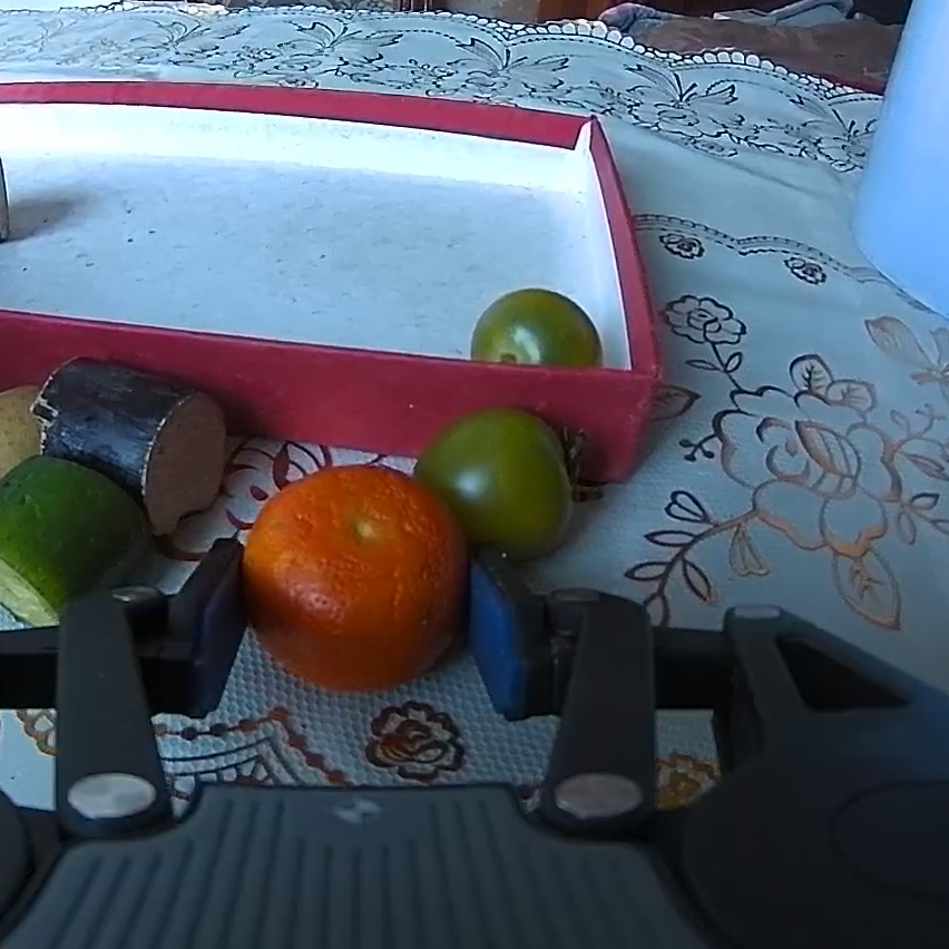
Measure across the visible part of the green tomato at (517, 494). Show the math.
True size ≈ 3.4 cm
Endpoints: (456, 421), (559, 543)
Apparent size = √((559 - 456)² + (543 - 421)²) = 160 px
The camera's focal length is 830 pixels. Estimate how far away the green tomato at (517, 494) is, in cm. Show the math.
Depth = focal length · true size / apparent size = 830 · 3.4 / 160 = 17.6 cm
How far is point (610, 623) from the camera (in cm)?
8.7
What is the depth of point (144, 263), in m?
0.28
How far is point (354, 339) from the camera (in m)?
0.25
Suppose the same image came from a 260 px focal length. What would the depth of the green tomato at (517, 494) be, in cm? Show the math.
Depth = focal length · true size / apparent size = 260 · 3.4 / 160 = 5.5 cm
